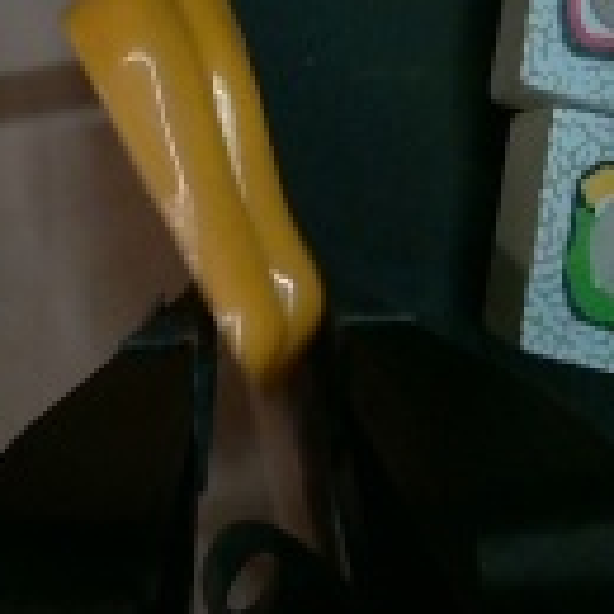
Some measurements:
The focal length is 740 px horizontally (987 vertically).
How far is point <578, 7> from where the picture was taken? Reply in plain English.
The estimated depth of point <578, 7> from the camera is 149 mm.
i need the depth for point <602, 545>
Reply in plain English.
The z-distance from the camera to point <602, 545> is 76 mm.
What depth would a depth sensor at the camera report for point <266, 554>? Reply in plain English.
Looking through the camera, point <266, 554> is about 140 mm away.
Checking: how far is point <332, 129> from my camera right now? Reply in plain English.
From the viewpoint of this photo, point <332, 129> is 167 mm away.
What is the depth value of point <101, 399>? Reply in plain English.
The camera is separated from point <101, 399> by 96 mm.
Guess how far point <361, 247> is from the lens. Reply in plain English.
Point <361, 247> appears at a camera distance of 169 mm.
So how far away from us is point <351, 181> in this picture? Reply in plain English.
The range from the camera to point <351, 181> is 168 mm.
